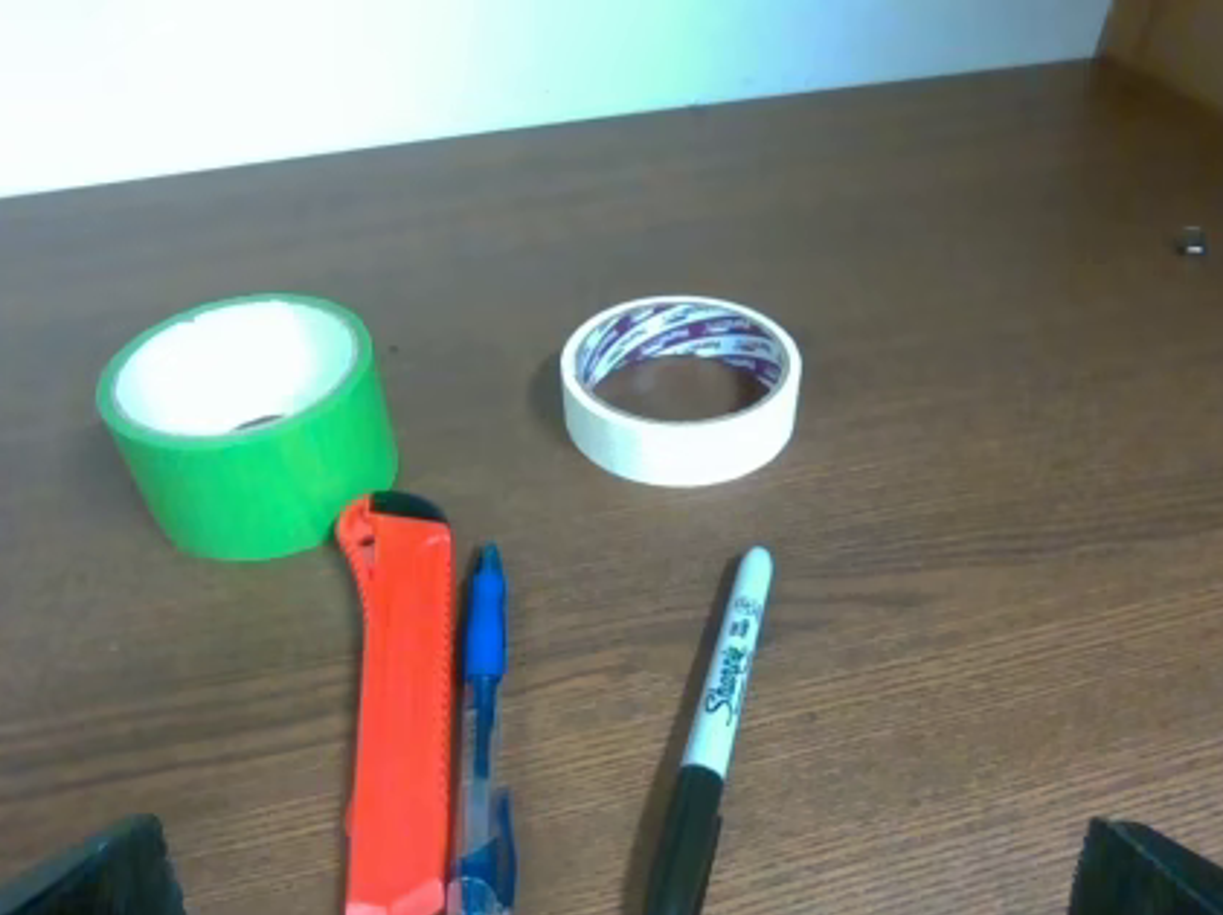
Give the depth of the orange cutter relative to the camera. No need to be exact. 31 cm
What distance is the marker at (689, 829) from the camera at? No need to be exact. 24 cm
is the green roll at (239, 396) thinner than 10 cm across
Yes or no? yes
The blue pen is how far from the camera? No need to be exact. 23 cm
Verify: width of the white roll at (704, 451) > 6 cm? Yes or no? yes
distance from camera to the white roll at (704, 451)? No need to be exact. 34 cm
